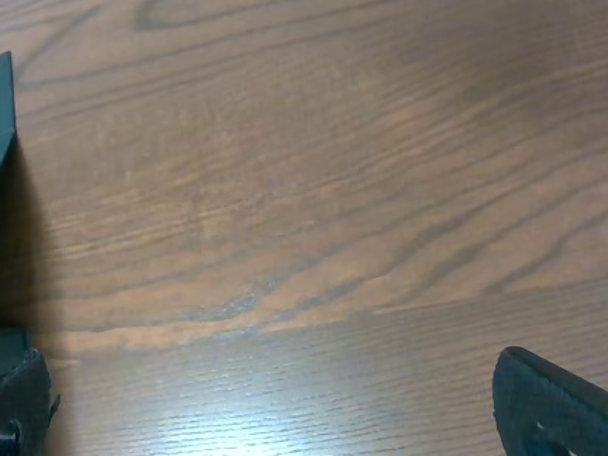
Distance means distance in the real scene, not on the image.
(1) If I drew a straight line from the spot at column 542, row 24 to the spot at column 273, row 351, how long would it be?
Solution: 26.6 cm.
(2) please estimate depth for the spot at column 493, row 252
Solution: 28.0 cm.
(3) What is the distance between the camera and the spot at column 542, row 24?
Solution: 29.1 cm.
